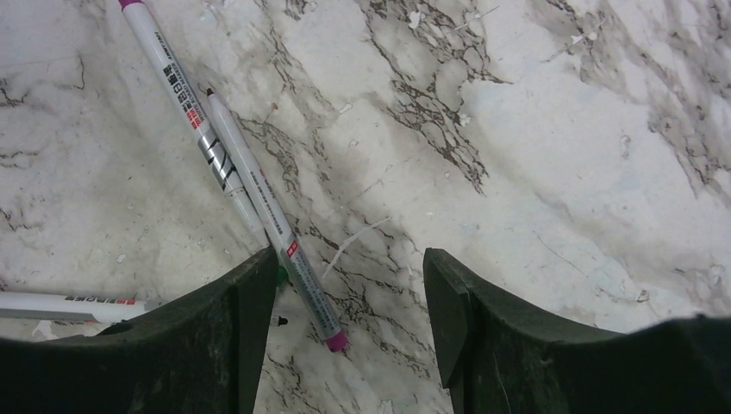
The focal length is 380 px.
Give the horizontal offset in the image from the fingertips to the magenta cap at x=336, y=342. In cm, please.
0.8 left
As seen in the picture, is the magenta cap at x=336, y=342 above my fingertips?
no
